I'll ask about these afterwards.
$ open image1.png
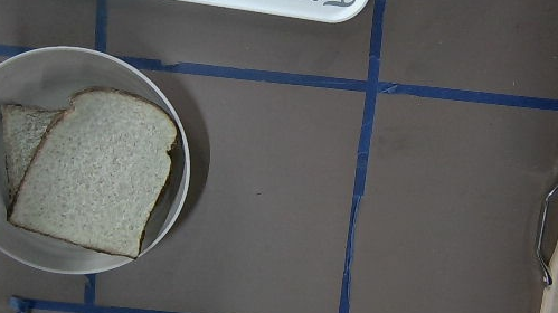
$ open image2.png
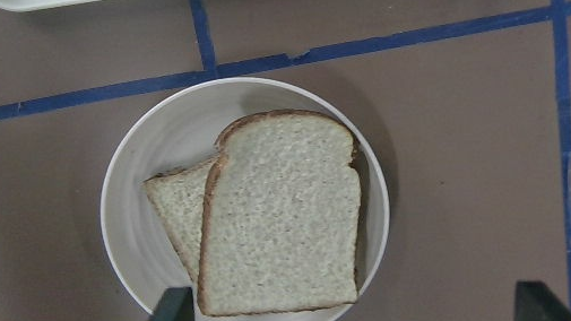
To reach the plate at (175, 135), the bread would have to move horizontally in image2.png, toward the left.
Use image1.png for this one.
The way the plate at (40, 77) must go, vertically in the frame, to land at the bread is down.
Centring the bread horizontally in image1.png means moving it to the right.
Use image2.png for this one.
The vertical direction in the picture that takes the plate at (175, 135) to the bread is down.
